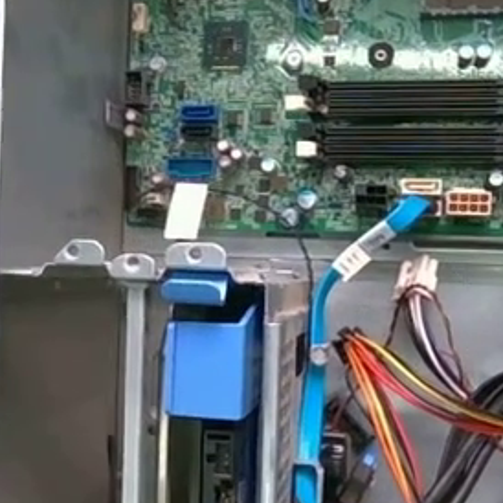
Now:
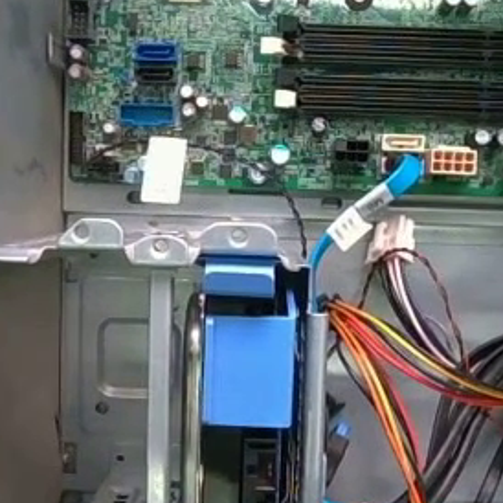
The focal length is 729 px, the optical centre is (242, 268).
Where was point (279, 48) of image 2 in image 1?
[302, 104]
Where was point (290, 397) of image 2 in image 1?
[242, 393]
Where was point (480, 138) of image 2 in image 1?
[494, 180]
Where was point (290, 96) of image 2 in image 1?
[311, 146]
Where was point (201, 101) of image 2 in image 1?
[235, 154]
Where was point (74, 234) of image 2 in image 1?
[67, 252]
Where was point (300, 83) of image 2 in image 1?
[323, 135]
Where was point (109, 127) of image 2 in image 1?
[157, 178]
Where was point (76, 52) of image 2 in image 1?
[130, 115]
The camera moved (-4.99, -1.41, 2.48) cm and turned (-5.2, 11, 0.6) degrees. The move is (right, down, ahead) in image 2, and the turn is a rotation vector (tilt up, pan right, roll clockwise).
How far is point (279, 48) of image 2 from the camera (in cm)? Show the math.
Same point in image 1: (302, 104)
Lens distortion: small
With the camera's turn undone = (302, 104) rotated by (5.2, -11, -0.6) degrees = (159, 32)
Disparity in x = 159 − 279 = -120 px
Pixels from centre = 159 − 242 = -83 px
Depth = (focal length × move right − pixels from centre × move ahead) ÷ disparity = (729 × (-4.99) − (-83) × 2.48) ÷ (-120) = (-3637.71 − (-205.84)) ÷ (-120) = -3431.87 ÷ (-120) = 28.6 cm
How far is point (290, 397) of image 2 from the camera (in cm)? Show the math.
Same point in image 1: (242, 393)
Lens distortion: small
With the camera's turn undone = (242, 393) rotated by (5.2, -11, -0.6) degrees = (102, 328)
Disparity in x = 102 − 290 = -188 px
Pixels from centre = 102 − 242 = -140 px
Depth = (focal length × move right − pixels from centre × move ahead) ÷ disparity = (729 × (-4.99) − (-140) × 2.48) ÷ (-188) = (-3637.71 − (-347.2)) ÷ (-188) = -3290.51 ÷ (-188) = 17.5 cm
